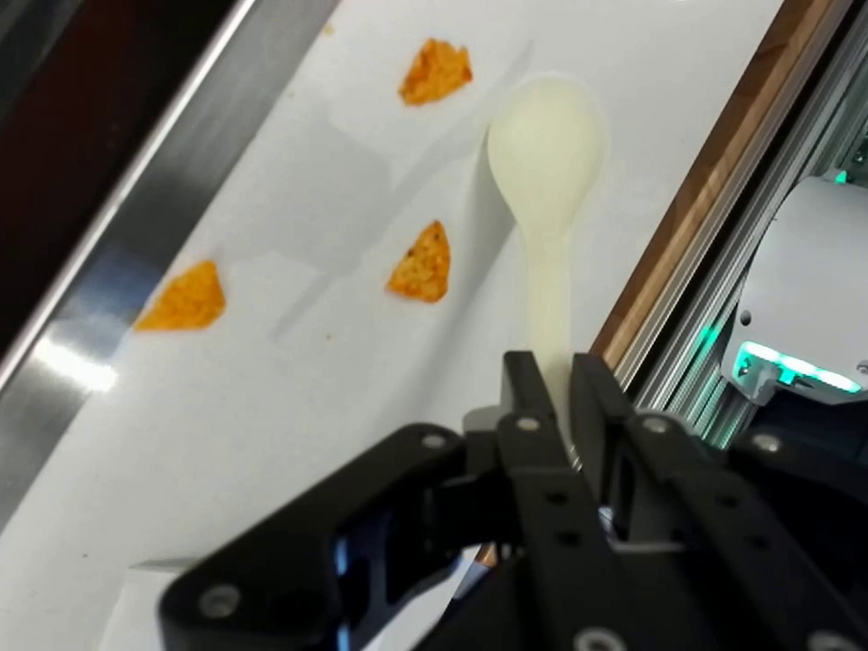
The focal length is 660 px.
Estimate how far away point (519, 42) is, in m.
0.201
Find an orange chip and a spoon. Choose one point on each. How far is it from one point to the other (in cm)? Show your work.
Orange chip: pixel (419, 281), depth ≈ 20.5 cm
Spoon: pixel (547, 146), depth ≈ 20.1 cm
Offset in the image plane ≈ 5.6 cm
Depth offset = 20.5 - 20.1 = 0.4 cm
Straight-line distance = sqrt(offset in the image plane^2 + depth offset^2) = sqrt(5.6^2 + 0.4^2) = 5.6 cm
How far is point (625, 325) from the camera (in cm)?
43.8
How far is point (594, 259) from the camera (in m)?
0.281
